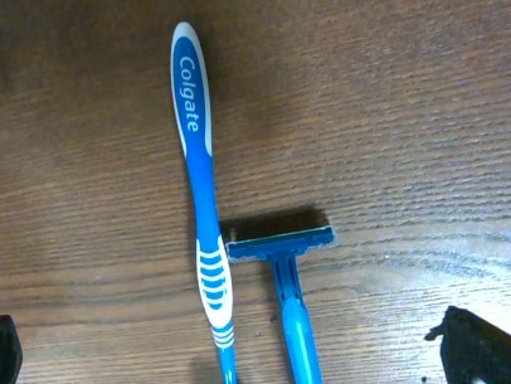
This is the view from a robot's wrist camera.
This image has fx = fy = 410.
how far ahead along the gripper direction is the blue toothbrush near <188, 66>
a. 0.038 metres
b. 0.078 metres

b. 0.078 metres

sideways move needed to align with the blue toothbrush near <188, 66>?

left 0.010 metres

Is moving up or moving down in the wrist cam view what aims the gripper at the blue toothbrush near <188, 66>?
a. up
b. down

a. up

